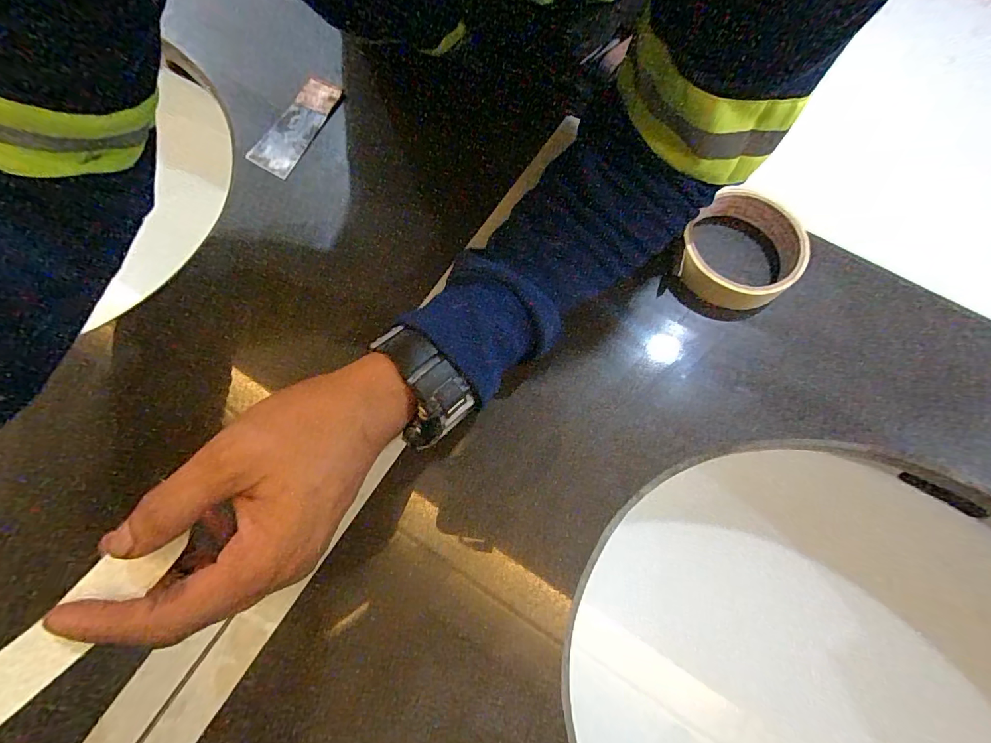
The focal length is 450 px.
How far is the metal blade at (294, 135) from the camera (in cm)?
37.7
